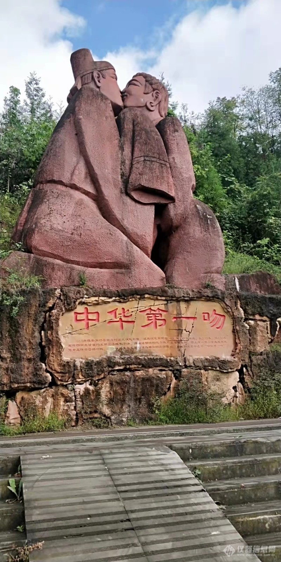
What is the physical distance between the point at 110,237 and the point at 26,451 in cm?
284

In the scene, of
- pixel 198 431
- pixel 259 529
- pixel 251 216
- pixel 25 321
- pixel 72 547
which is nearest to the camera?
pixel 72 547

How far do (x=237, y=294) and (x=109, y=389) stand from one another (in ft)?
6.60

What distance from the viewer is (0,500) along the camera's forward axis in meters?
2.41

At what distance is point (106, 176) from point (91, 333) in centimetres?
210

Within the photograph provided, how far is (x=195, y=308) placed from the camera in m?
5.19

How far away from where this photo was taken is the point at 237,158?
17891 mm

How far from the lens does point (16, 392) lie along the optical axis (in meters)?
4.30

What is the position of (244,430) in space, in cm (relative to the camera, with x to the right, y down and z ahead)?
(91, 131, 383)

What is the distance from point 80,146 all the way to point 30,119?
1007cm

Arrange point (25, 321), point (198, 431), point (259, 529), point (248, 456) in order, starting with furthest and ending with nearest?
1. point (25, 321)
2. point (198, 431)
3. point (248, 456)
4. point (259, 529)

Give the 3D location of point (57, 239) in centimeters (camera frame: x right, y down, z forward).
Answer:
(-95, -48, 497)

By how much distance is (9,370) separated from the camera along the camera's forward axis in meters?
4.27

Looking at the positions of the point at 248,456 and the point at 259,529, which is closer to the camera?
the point at 259,529

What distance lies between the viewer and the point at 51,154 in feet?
18.3

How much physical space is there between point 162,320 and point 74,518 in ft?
9.81

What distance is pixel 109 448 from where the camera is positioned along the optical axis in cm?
302

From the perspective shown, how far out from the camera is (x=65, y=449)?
2.94m

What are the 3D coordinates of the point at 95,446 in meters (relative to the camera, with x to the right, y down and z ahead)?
(-0.32, 1.17, 3.10)

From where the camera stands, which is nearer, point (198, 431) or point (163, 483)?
point (163, 483)

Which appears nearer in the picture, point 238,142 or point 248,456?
point 248,456

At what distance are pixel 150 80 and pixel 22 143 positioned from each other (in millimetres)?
5944

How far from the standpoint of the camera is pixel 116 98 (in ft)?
21.2
